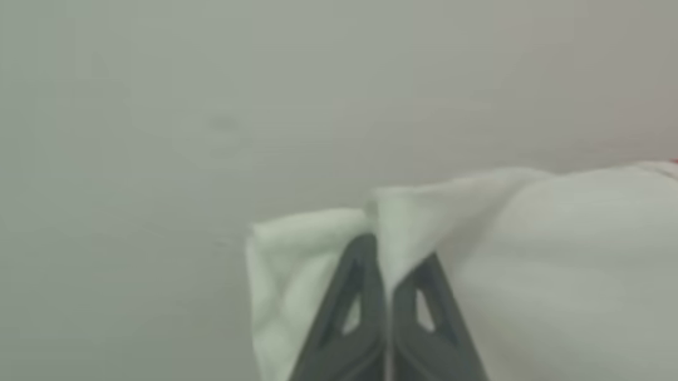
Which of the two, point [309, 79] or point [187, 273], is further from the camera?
point [187, 273]
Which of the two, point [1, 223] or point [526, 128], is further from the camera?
point [1, 223]
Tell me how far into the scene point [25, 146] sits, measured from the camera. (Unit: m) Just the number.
0.276
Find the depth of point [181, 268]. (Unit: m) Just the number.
0.297
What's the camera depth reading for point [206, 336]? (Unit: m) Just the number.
0.313
